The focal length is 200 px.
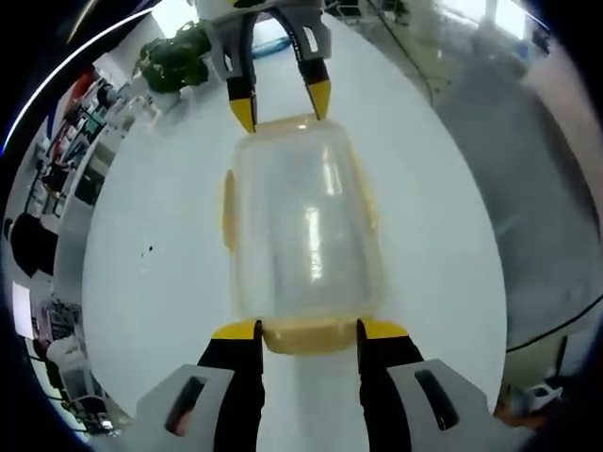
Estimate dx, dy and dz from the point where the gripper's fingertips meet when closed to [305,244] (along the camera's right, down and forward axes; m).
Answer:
(0.001, -0.033, 0.074)

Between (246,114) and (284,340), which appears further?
(246,114)

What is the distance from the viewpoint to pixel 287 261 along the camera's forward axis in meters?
0.195

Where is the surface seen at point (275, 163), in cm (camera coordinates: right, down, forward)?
(-3.9, -7.8, 23.4)

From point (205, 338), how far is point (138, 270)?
0.224 meters

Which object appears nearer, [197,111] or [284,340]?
[284,340]

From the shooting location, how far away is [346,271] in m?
0.185

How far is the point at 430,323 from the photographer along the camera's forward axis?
184 millimetres

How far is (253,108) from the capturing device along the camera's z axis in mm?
161

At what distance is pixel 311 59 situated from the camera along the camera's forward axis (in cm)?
12.9

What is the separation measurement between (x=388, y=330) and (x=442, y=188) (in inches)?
9.36

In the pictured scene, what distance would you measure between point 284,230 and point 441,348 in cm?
24.0

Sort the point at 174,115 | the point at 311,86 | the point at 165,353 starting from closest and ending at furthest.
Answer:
the point at 311,86 < the point at 165,353 < the point at 174,115

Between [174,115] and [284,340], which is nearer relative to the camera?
[284,340]

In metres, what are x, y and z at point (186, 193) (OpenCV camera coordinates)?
(-0.231, -0.064, 0.326)

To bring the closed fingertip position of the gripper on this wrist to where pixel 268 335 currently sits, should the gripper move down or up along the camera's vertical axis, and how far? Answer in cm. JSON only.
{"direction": "down", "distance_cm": 1.9}

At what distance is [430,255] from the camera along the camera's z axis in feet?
0.695

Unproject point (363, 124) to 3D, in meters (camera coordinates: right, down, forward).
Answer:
(0.094, -0.173, 0.298)

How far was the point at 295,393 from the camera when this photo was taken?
7.24 inches

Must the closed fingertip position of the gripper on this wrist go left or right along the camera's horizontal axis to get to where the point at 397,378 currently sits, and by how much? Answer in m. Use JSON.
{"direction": "right", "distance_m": 0.034}

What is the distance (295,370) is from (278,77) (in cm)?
60.6

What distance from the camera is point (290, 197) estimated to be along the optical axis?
0.725 ft

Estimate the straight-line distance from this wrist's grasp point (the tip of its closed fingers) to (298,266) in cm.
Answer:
6.9

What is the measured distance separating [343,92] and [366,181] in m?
0.227

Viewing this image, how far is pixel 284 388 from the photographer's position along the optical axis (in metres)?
0.188

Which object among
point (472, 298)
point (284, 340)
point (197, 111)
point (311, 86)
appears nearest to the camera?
point (284, 340)

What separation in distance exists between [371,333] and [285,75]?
559 mm
